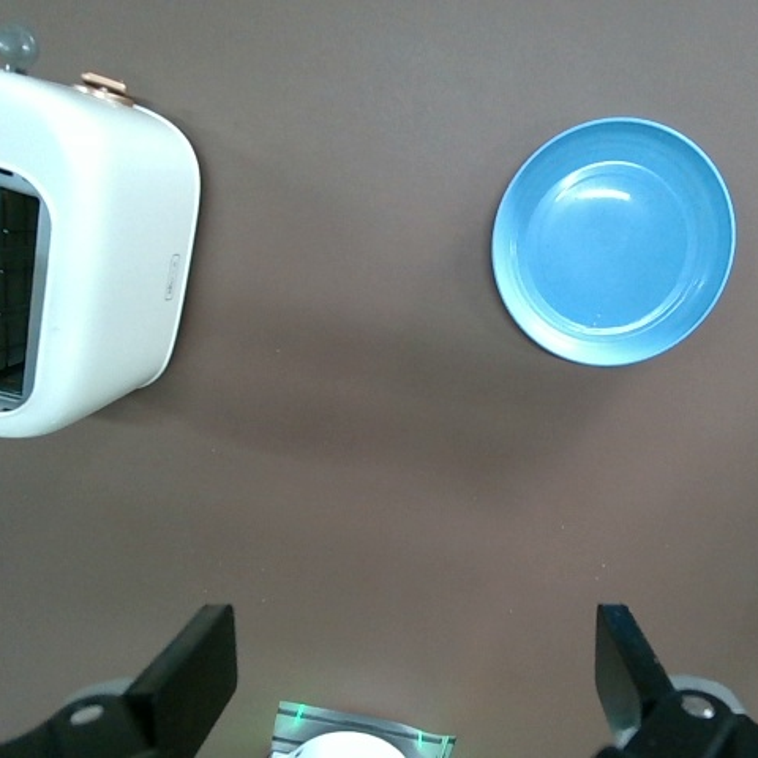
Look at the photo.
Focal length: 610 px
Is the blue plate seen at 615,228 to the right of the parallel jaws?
yes

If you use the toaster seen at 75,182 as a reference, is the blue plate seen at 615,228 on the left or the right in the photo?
right

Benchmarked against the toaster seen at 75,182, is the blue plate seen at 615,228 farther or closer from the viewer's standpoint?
farther

